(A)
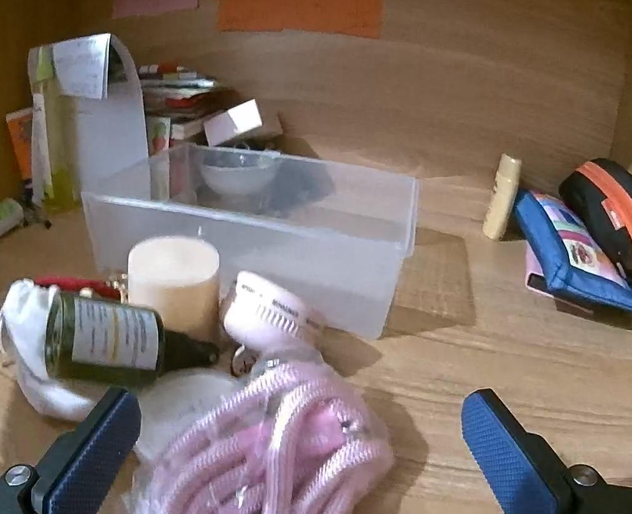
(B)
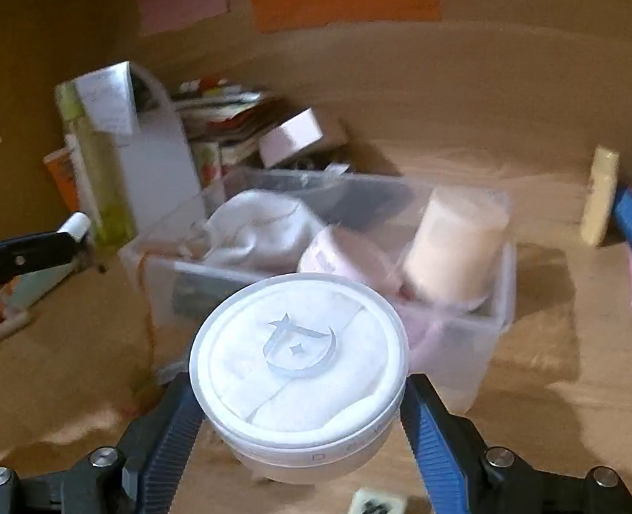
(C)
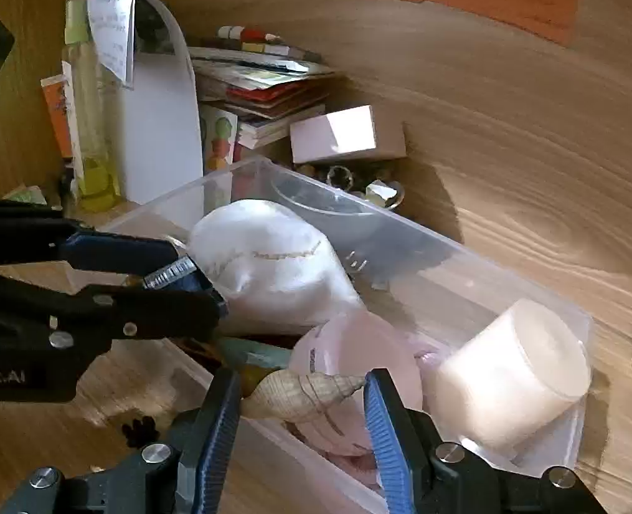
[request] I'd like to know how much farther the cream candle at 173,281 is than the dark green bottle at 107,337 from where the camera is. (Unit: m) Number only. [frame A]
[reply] 0.037
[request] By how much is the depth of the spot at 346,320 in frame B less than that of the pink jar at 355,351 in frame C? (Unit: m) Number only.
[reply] 0.033
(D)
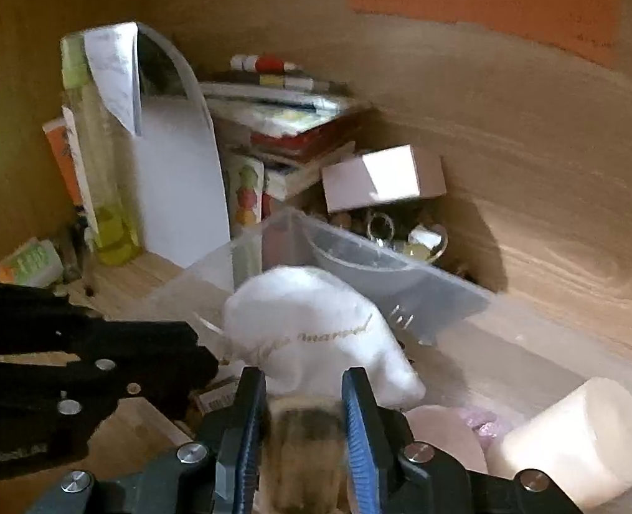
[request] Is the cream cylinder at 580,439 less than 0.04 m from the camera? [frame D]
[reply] no
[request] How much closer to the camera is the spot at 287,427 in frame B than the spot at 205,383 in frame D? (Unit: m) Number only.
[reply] 0.063
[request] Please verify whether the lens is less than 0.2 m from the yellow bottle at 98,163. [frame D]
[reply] no
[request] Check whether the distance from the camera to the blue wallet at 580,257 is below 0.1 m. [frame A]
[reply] no
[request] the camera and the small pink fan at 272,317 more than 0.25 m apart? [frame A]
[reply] no
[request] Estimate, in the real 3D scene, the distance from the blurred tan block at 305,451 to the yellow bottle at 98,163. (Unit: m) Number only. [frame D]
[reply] 0.293
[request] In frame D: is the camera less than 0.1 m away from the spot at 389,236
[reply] no
